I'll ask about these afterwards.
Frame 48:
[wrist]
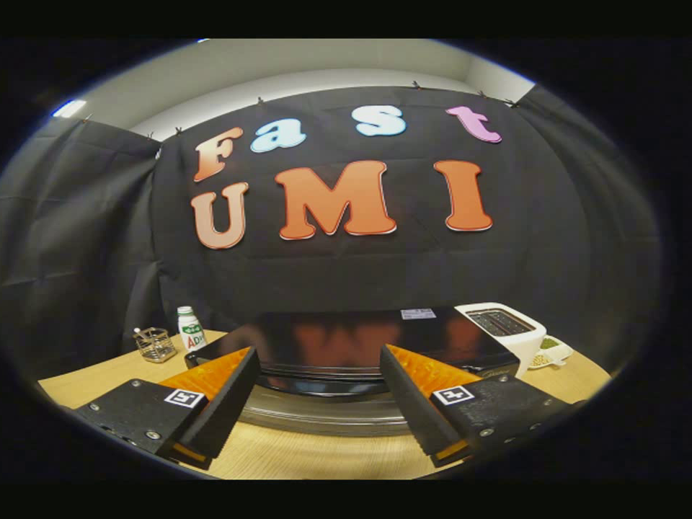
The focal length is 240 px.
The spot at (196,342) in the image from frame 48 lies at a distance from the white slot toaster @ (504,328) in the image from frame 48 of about six hundred eighty-six millimetres.
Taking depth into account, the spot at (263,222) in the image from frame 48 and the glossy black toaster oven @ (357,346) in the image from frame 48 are six hundred sixty millimetres apart.
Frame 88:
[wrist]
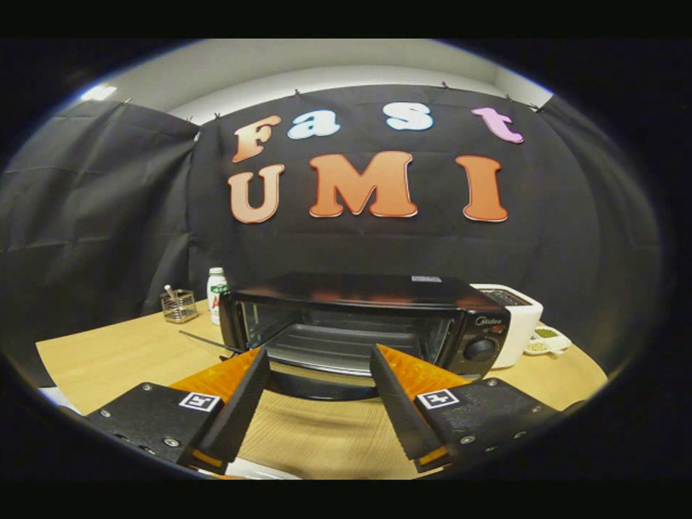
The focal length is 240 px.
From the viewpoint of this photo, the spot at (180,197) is nine hundred sixty-five millimetres away.
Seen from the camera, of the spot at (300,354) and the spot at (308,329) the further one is the spot at (308,329).
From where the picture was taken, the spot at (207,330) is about five hundred thirty-four millimetres away.
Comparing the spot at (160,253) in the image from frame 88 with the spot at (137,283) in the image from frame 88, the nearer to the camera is the spot at (137,283) in the image from frame 88.
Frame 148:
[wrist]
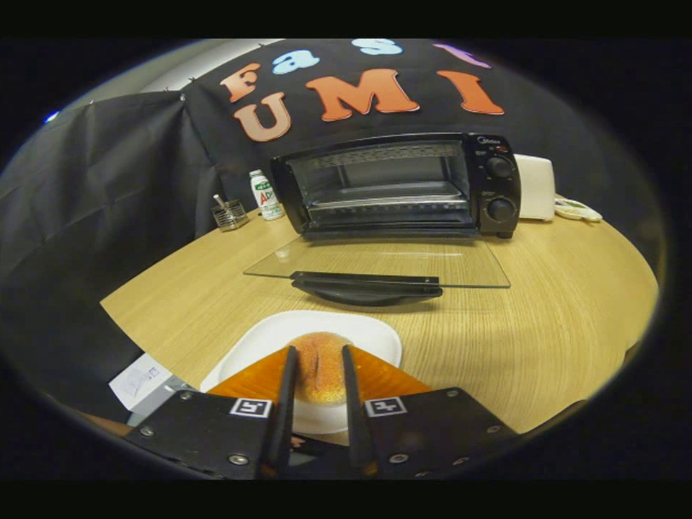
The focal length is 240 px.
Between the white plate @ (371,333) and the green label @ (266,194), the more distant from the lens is the green label.
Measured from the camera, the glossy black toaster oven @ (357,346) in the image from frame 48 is two hundred sixty-five millimetres away.
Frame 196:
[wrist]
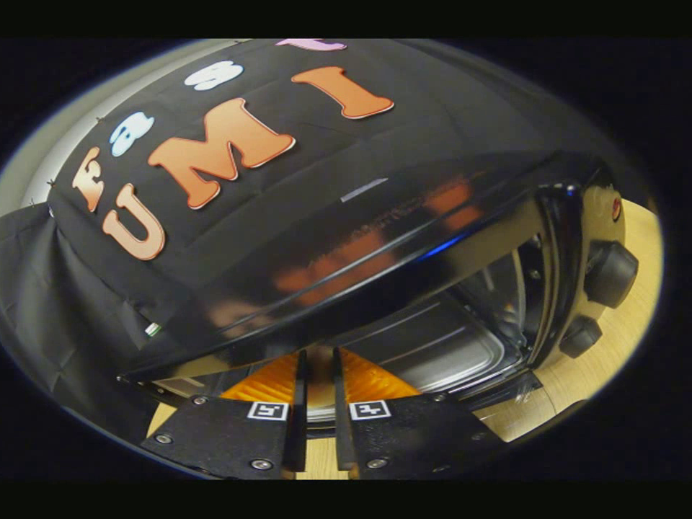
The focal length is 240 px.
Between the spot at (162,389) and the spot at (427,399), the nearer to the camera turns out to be the spot at (427,399).
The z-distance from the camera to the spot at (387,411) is sixty-two millimetres.
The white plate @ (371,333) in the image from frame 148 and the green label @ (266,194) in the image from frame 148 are six hundred ten millimetres apart.
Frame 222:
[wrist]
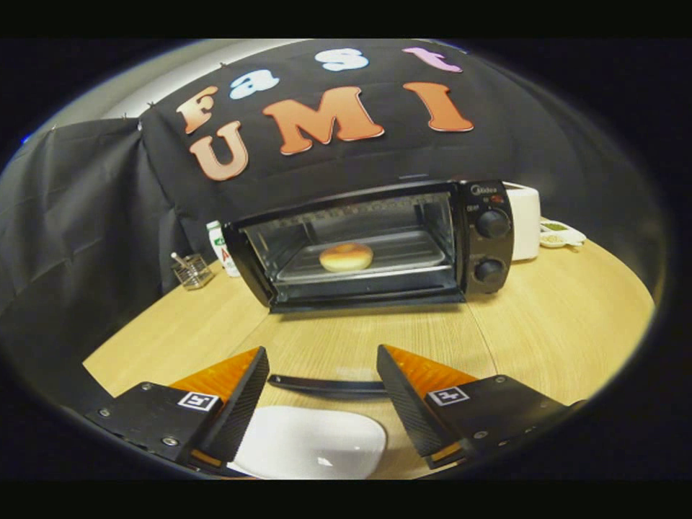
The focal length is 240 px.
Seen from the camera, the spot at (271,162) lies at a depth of seven hundred eighty-three millimetres.
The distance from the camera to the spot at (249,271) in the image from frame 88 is nine hundred fifty millimetres.
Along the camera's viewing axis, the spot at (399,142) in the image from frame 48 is six hundred ninety-seven millimetres out.
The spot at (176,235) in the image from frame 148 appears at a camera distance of nine hundred forty-four millimetres.
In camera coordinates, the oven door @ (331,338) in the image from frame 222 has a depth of three hundred two millimetres.
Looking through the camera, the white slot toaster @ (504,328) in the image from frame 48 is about three hundred thirty-nine millimetres away.
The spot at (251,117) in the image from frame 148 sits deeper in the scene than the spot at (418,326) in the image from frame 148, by six hundred nineteen millimetres.
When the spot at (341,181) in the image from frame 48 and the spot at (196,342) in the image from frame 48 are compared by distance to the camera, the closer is the spot at (196,342) in the image from frame 48.
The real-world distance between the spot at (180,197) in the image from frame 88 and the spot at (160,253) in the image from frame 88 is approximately three hundred forty-nine millimetres.
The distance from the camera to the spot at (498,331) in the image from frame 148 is one hundred seventy-one millimetres.
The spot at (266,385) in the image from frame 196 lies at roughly eighty-seven millimetres from the camera.
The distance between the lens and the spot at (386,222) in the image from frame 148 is three hundred seventy-three millimetres.
